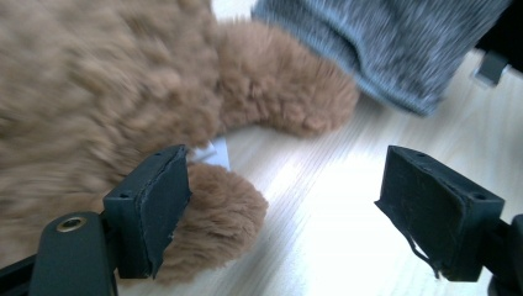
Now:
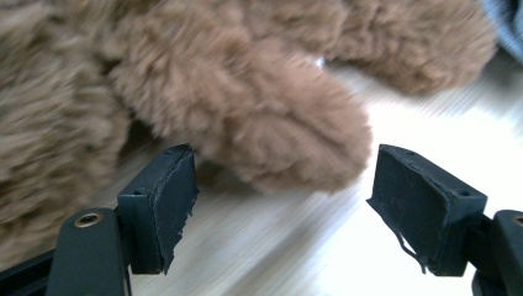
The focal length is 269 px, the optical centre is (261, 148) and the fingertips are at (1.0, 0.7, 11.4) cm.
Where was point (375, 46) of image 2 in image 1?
[260, 110]
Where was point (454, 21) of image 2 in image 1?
[318, 81]
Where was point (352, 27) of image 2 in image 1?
[232, 104]
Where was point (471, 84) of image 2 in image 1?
[352, 121]
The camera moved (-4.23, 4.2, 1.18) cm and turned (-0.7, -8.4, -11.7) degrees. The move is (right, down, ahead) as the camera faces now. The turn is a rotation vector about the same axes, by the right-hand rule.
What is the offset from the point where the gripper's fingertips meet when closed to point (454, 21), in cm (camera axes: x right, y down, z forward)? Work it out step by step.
Same point in image 1: (318, 81)
Lens distortion: small
With the camera's turn undone = (318, 81) rotated by (0.7, 8.4, 11.7) degrees = (374, 92)
Shift in x = 374 - 454 = -80 px
Pixels from centre = 374 - 261 = 113 px
Depth = (focal length · move right - pixels from centre · move ahead) / shift = (269 · (-4.23) - 113 · 1.18) / (-80) = (-1137.87 - 133.34) / (-80) = -1271.21 / (-80) = 15.9 cm
Right of the camera ≈ 11.6 cm
Down from the camera ≈ -7.6 cm
Offset = (right, down, depth) - fingertips = (11.6, -7.6, 15.9) - (1.0, 0.7, 11.4) = (10.6, -8.3, 4.5) cm
Would closing now pinch that exact spot? no
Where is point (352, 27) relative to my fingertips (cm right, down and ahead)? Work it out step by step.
Same point in image 1: (232, 104)
Lens distortion: small
With the camera's turn undone = (232, 104) rotated by (0.7, 8.4, 11.7) degrees = (281, 100)
Shift in y = 100 - 27 = 73 px
Pixels from centre = 100 - 148 = -48 px
Depth = (focal length · move down - pixels from centre · move ahead) / shift = (269 · 4.2 - (-48) · 1.18) / 73 = (1129.8 - (-56.64)) / 73 = 1186.44 / 73 = 16.3 cm
Right of the camera = (x - centre x) · depth / focal length = (352 - 261) · 16.3 / 269 = 5.5 cm
Down from the camera = (y - centre y) · depth / focal length = (27 - 148) · 16.3 / 269 = -7.3 cm
Offset = (right, down, depth) - fingertips = (5.5, -7.3, 16.3) - (1.0, 0.7, 11.4) = (4.5, -8.0, 4.9) cm
Would closing now pinch that exact spot? no
